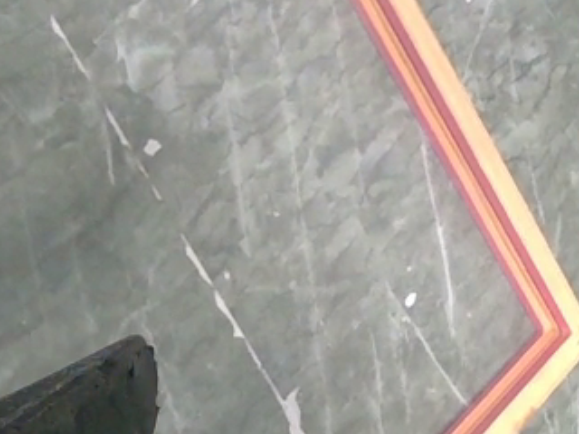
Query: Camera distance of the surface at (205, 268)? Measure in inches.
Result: 13.3 inches
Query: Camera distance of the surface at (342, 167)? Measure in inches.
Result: 14.8 inches
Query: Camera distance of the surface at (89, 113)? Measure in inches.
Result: 12.8 inches
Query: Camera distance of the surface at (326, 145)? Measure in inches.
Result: 14.7 inches
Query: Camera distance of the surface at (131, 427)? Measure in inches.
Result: 5.5 inches
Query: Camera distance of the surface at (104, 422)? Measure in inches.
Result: 5.1 inches
